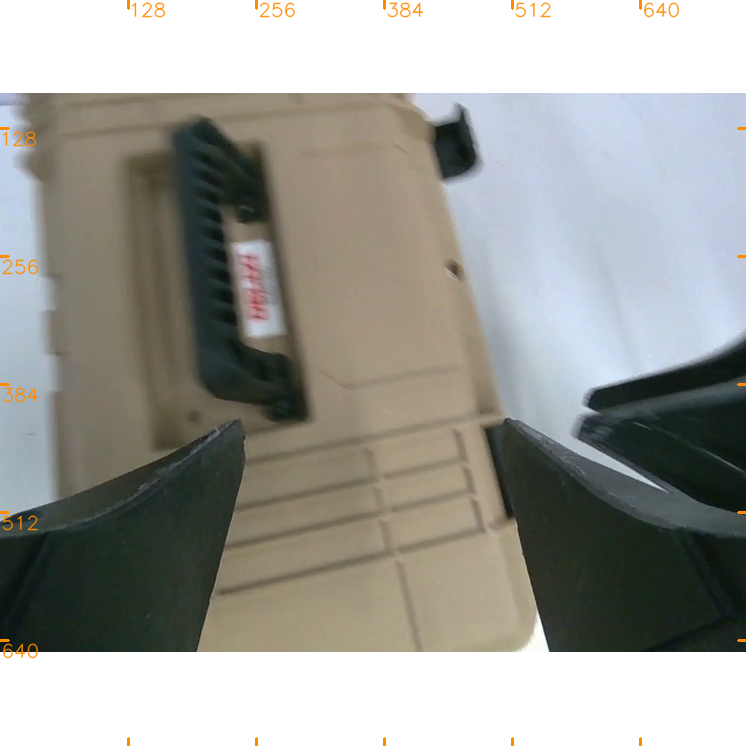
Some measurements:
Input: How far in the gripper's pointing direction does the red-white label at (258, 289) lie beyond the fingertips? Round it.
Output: 13 cm
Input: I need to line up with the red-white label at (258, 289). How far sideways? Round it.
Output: 7 cm to the left
